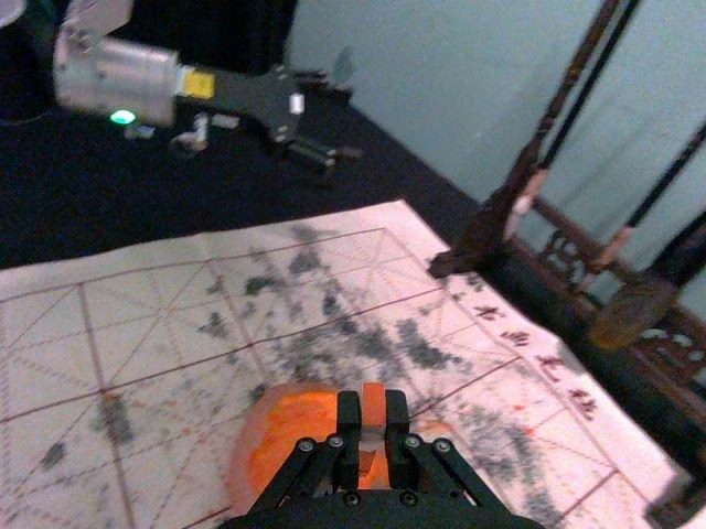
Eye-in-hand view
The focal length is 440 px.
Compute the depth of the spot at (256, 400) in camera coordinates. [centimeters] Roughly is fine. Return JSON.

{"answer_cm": 29}

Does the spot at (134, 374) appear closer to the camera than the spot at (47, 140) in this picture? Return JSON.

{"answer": true}

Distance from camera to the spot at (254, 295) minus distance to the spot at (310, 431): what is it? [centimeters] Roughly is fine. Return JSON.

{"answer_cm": 10}

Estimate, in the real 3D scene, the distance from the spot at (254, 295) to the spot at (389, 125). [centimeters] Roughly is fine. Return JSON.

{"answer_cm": 43}

